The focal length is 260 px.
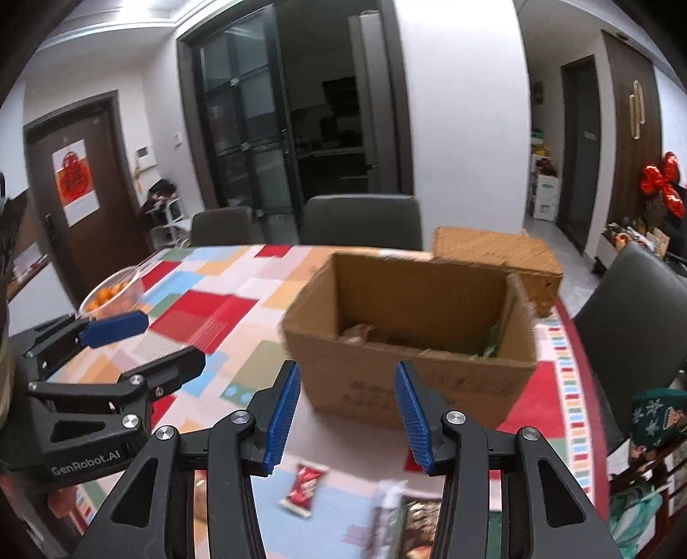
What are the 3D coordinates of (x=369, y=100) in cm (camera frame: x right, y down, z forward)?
(12.9, -113.2, 122.8)

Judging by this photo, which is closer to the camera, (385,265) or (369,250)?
(385,265)

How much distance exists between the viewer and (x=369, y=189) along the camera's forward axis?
157.1cm

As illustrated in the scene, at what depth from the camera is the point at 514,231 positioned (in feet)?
3.85

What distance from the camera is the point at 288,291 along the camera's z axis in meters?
0.56

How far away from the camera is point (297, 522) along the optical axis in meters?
0.20

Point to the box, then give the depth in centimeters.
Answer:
(472, 387), 19.3 centimeters

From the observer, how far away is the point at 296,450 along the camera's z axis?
10.83 inches

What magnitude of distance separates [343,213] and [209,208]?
5.081ft

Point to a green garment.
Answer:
[657,413]

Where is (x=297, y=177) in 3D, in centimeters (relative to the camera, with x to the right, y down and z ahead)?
(-31.6, -74.3, 152.7)

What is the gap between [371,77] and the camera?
1103 mm

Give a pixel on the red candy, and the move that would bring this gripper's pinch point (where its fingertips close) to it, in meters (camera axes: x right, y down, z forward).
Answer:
(302, 483), offset (-0.048, 0.160, 0.095)

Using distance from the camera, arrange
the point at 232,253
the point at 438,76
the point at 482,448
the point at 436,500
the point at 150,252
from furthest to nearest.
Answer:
the point at 150,252 → the point at 438,76 → the point at 232,253 → the point at 436,500 → the point at 482,448

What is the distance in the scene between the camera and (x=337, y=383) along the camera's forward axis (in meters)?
0.26

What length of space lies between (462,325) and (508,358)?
95 mm

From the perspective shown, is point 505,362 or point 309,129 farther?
point 309,129

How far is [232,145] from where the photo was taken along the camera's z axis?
1.51 m

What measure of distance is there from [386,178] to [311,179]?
706mm

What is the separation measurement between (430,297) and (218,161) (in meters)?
1.95
